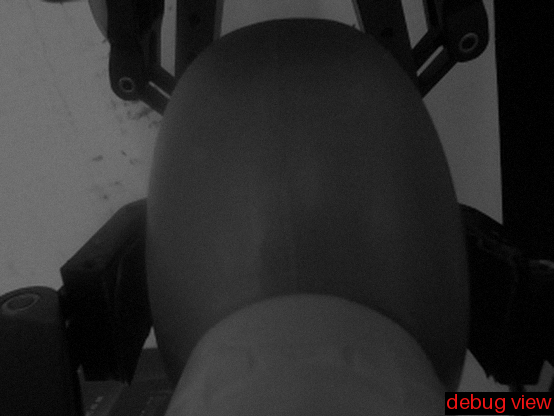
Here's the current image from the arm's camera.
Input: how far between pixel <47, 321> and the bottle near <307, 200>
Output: 4.9 cm
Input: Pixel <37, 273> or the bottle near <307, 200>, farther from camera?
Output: pixel <37, 273>
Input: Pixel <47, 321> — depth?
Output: 6.1 cm
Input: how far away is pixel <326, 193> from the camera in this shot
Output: 6.6 cm
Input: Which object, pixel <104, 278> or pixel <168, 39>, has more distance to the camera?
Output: pixel <168, 39>
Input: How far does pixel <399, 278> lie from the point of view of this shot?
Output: 6.8 cm
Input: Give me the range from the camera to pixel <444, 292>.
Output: 7.0 cm
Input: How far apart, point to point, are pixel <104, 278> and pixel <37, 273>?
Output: 32.6 cm
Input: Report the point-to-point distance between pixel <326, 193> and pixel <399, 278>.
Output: 2.0 cm
